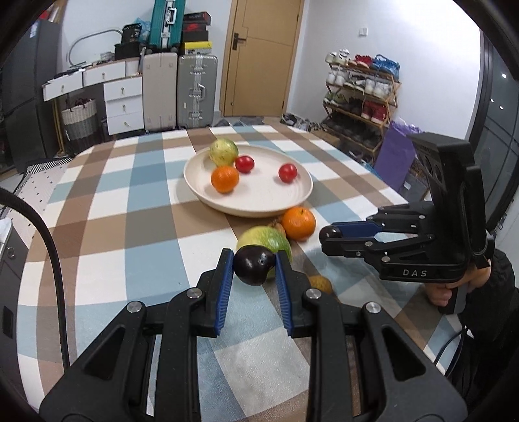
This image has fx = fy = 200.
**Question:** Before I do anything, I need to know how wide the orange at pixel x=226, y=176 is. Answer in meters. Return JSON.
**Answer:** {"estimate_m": 0.039}

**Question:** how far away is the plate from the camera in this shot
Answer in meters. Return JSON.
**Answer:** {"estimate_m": 0.297}

